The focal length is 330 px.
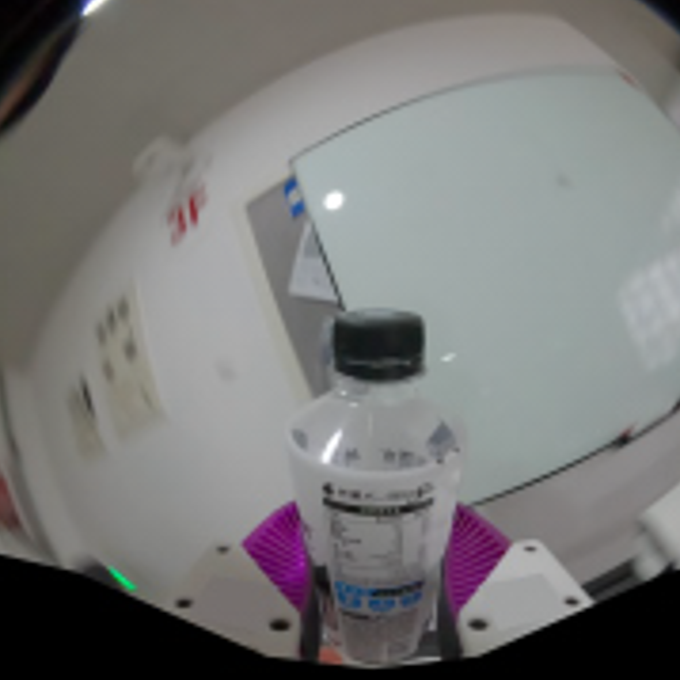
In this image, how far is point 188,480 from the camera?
52.15 inches

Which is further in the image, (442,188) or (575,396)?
(442,188)

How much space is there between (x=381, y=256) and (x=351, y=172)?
0.789 feet

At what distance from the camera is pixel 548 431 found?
46.8 centimetres

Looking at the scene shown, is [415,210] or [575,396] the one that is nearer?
[575,396]

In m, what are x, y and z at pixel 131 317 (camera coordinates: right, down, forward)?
(-1.096, -0.141, 1.479)

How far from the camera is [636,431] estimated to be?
0.379m

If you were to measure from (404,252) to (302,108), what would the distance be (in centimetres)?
105.9

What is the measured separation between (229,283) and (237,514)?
953mm

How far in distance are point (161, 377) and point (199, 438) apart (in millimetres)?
346

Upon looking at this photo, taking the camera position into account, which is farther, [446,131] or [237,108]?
[237,108]

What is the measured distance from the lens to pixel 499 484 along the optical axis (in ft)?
1.600

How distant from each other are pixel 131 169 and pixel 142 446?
1506 millimetres

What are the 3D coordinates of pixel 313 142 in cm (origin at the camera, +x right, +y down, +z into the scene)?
(-12.3, -78.5, 114.6)

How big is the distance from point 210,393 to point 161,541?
1075mm

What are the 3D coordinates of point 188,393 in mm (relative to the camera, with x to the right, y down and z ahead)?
(-660, 215, 1316)

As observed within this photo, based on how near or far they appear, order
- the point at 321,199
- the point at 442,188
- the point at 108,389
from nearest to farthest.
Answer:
the point at 442,188 < the point at 321,199 < the point at 108,389

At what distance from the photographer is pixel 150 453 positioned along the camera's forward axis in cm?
142.4

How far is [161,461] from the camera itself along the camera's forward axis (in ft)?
4.562

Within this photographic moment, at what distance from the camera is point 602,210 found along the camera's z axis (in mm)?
471

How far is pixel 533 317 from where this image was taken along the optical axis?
509 millimetres

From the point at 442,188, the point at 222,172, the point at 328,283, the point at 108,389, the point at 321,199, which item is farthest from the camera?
the point at 108,389

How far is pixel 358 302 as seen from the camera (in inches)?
25.21
